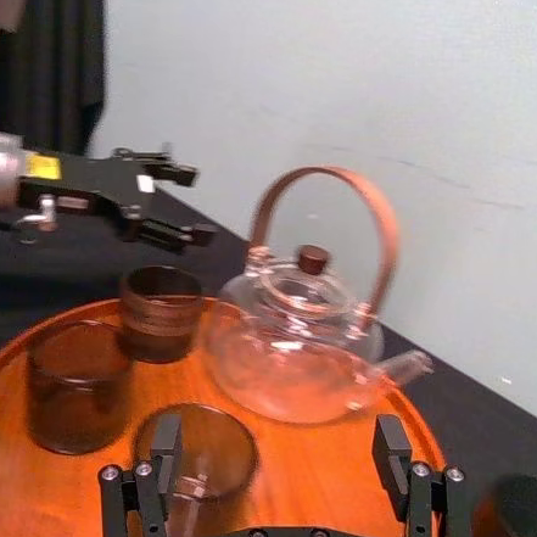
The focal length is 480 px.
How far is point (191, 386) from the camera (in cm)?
38.7
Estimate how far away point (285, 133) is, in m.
0.669
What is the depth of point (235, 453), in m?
0.278
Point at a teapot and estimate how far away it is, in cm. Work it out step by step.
Position in the image: (292, 345)
Edge pixels: (274, 182), (333, 420)
Size in the image = √((333 - 274)² + (420 - 182)²) = 245 px
Real size ≈ 19.2 cm
Depth = focal length · real size / size in the image = 480 · 19.2 / 245 = 37.6 cm
